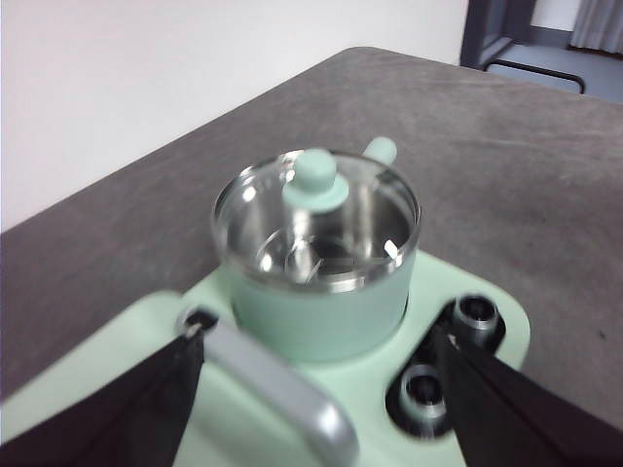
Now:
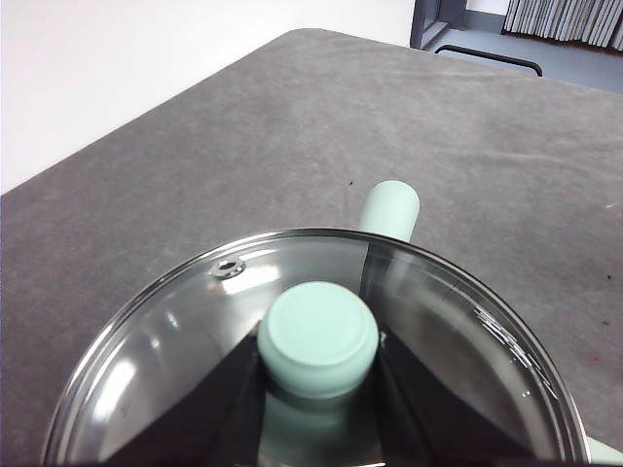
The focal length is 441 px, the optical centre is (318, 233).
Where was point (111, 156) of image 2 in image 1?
[214, 134]
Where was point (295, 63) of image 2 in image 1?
[347, 73]
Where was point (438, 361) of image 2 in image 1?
[380, 211]
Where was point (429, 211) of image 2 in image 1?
[426, 175]
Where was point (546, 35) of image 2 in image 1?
[613, 51]
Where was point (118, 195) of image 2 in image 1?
[219, 157]
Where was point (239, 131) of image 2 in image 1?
[301, 120]
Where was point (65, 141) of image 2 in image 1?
[186, 123]
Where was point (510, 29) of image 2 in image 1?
[576, 45]
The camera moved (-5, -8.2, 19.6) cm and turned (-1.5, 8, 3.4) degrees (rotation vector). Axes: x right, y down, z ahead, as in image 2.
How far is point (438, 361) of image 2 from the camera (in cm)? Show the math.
In image 1: (380, 211)
Lens distortion: small
Without the rotation = (380, 211) rotated by (1.5, -8, -3.4) degrees = (316, 198)
Shift in y = 198 - 361 = -163 px
Pixels from centre = 198 - 233 = -35 px
Depth = (focal length * move down - pixels from centre * move ahead) / shift = (441 * (-8.2) - (-35) * 19.6) / (-163) = (-3616.2 - (-686)) / (-163) = -2930.2 / (-163) = 18.0 cm
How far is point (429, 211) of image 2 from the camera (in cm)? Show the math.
In image 1: (426, 175)
Lens distortion: small
Without the rotation = (426, 175) rotated by (1.5, -8, -3.4) degrees = (359, 160)
Shift in x = 359 - 429 = -70 px
Pixels from centre = 359 - 318 = 41 px
Depth = (focal length * move right - pixels from centre * move ahead) / shift = (441 * (-5) - 41 * 19.6) / (-70) = (-2205 - 803.6) / (-70) = -3008.6 / (-70) = 43.0 cm
